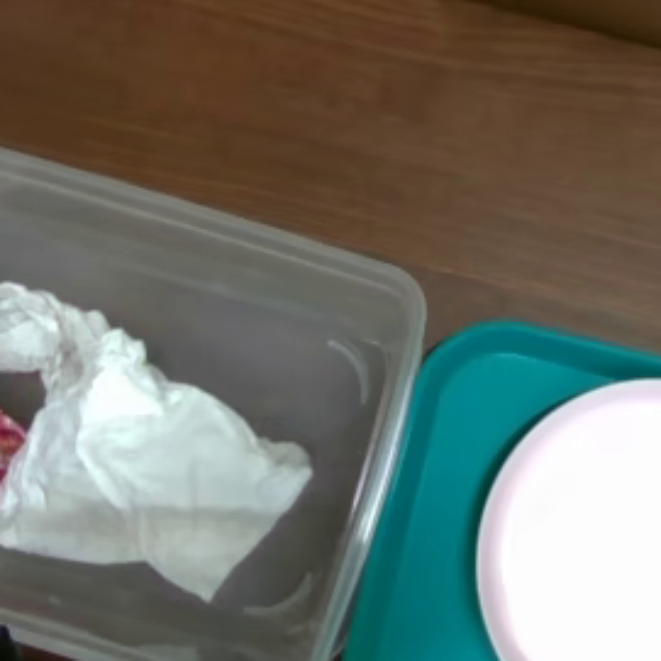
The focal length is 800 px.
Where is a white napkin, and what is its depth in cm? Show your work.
Location: (147, 481)
Opposite edges: (9, 545), (143, 345)
Size in the image = √((143 − 9)² + (545 − 345)²) = 241 px
Physical size ≈ 10.8 cm
Depth = focal length × physical size ÷ size in the image = 800 × 10.8 ÷ 241 = 35.9 cm
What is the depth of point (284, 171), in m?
0.446
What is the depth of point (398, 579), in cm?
40.6
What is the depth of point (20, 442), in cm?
39.3
